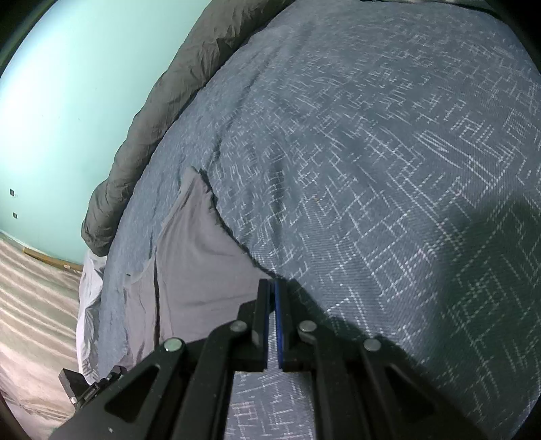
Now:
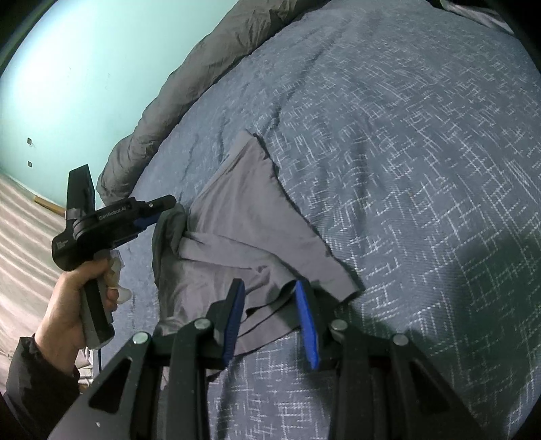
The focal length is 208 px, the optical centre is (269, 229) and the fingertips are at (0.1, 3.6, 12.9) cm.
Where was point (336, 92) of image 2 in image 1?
[263, 115]
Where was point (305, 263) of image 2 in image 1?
[239, 279]
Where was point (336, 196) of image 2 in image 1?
[258, 215]
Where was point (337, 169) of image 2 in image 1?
[259, 190]
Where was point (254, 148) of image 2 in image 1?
[198, 183]
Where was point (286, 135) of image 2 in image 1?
[224, 165]
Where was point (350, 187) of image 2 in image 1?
[267, 204]
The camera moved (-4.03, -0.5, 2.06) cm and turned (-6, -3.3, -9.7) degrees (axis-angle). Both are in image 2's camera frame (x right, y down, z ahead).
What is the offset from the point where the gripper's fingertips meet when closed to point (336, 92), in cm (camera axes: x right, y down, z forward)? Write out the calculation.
Same point in image 1: (263, 115)
Lens distortion: too large to triangulate
Depth ≈ 16.6 cm
Right of the camera ≈ 6.8 cm
Down from the camera ≈ -13.7 cm
Offset = (right, down, depth) - fingertips = (6.8, -13.7, 16.6) - (0.1, 3.6, 12.9) = (6.7, -17.3, 3.7) cm
Would closing now pinch that exact spot? no
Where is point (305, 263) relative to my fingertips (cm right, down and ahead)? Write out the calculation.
Same point in image 1: (239, 279)
Lens distortion: small
Corrected for the turn = (239, 279) rotated by (6, 3.3, 9.7) degrees = (246, 252)
Disparity in x = 246 - 305 = -59 px
Pixels from centre = 246 - 269 = -23 px
Depth = (focal length * move right - pixels from centre * move ahead) / disparity = (208 * (-4.03) - (-23) * 2.06) / (-59) = (-838.24 - (-47.38)) / (-59) = -790.86 / (-59) = 13.4 cm
Right of the camera = (x - centre x) * depth / focal length = (305 - 269) * 13.4 / 208 = 2.3 cm
Down from the camera = (y - centre y) * depth / focal length = (263 - 229) * 13.4 / 208 = 2.2 cm
Offset = (right, down, depth) - fingertips = (2.3, 2.2, 13.4) - (0.1, 3.6, 12.9) = (2.2, -1.4, 0.5) cm
Would closing now pinch that exact spot? maybe
